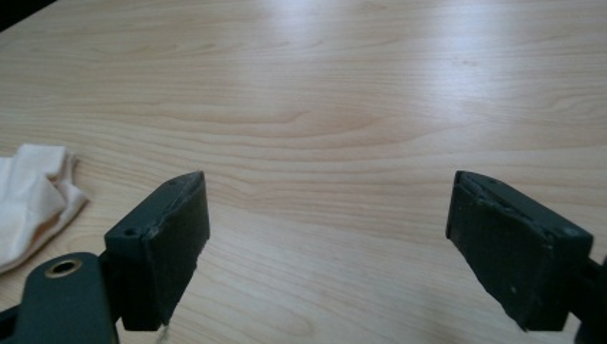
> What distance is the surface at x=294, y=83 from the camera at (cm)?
Roughly 24.4 centimeters
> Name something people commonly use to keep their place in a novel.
A bookmark
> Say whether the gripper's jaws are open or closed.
The gripper's jaws are open.
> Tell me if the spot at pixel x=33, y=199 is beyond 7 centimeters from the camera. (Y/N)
Y
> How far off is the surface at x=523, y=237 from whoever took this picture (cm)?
Roughly 6.7 centimeters
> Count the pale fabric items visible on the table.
There is one pale fabric item on the table.
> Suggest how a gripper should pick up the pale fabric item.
Pinch a raised part of the fabric gently and lift it straight up.
